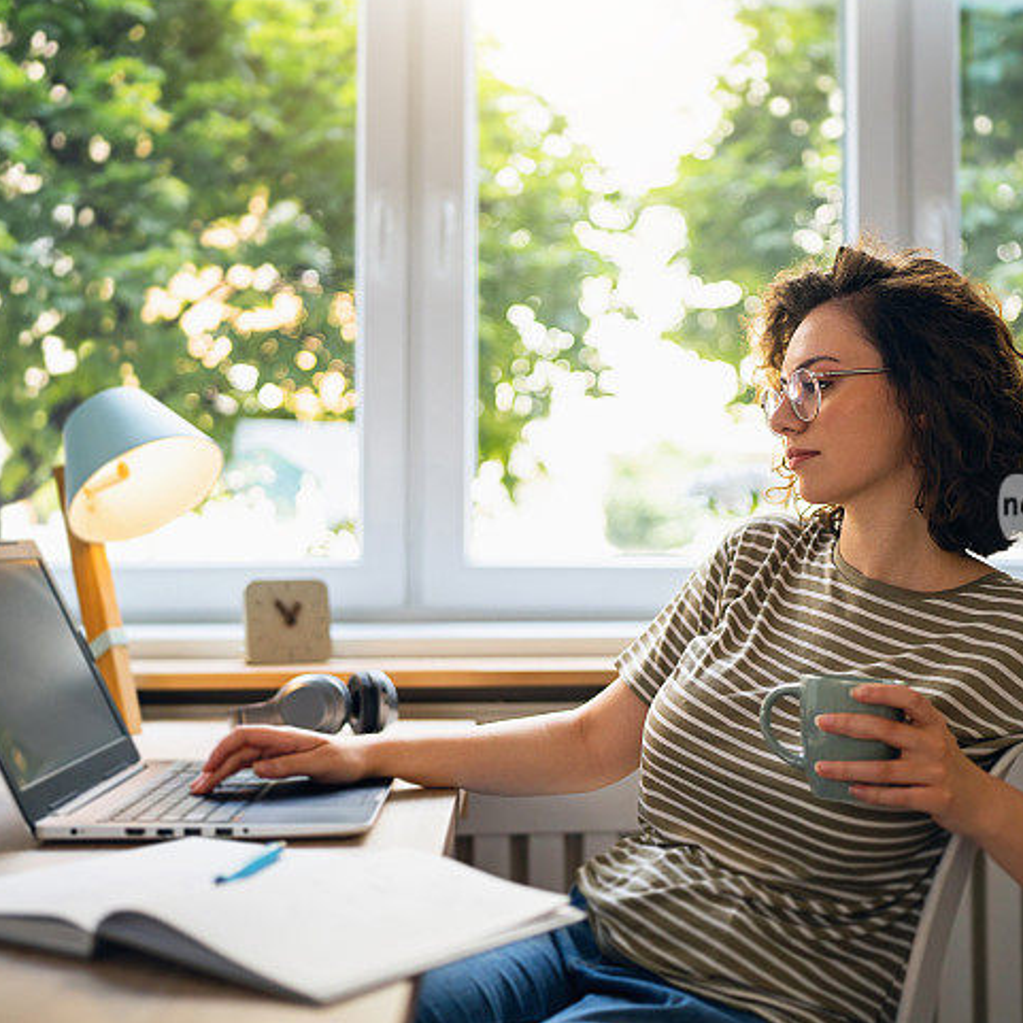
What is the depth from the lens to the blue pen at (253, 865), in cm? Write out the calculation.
Opposite edges: (216, 885), (284, 846)
Real size parallel to the image plane ≈ 5.6 cm
Size in pixels = sqrt((284 - 216)^2 + (885 - 846)^2) = 78 px
Focal length ≈ 1180 px
Depth = focal length * real size / size in pixels = 1180 * 5.6 / 78 = 84.7 cm
